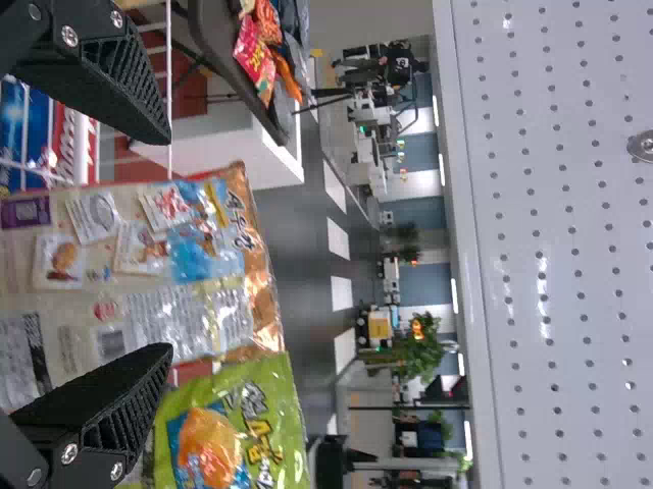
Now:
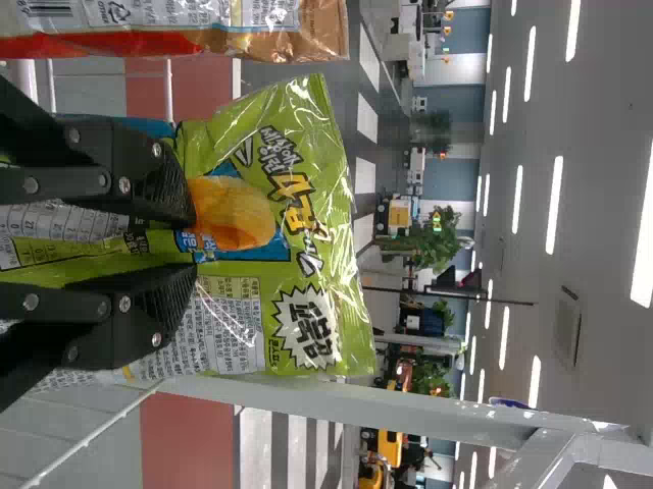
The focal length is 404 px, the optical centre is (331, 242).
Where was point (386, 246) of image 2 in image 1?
[370, 359]
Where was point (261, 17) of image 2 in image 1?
[231, 343]
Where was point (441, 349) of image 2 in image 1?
[440, 471]
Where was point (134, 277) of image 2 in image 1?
on the gripper
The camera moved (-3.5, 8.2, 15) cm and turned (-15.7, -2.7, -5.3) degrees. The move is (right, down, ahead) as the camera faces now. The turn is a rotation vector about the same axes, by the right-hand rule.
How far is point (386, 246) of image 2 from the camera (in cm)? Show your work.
Match in image 1: (370, 359)
Lens distortion: small
Corrected for the turn = (370, 359) rotated by (15.7, 2.7, 5.3) degrees = (382, 249)
Shift in x = 382 - 386 = -4 px, too small to triangulate
Depth by eye ~ 687.0 cm
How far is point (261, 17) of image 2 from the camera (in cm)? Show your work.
Match in image 1: (231, 343)
Lens distortion: small
Corrected for the turn = (231, 343) rotated by (15.7, 2.7, 5.3) degrees = (250, 222)
Shift in y = 222 - 17 = 205 px
Pixels from centre = 222 - 242 = -20 px
Depth = (focal length * move down - pixels from centre * move ahead) / shift = (404 * 8.2 - (-20) * 15) / 205 = (3312.8 - (-300)) / 205 = 3612.8 / 205 = 17.6 cm
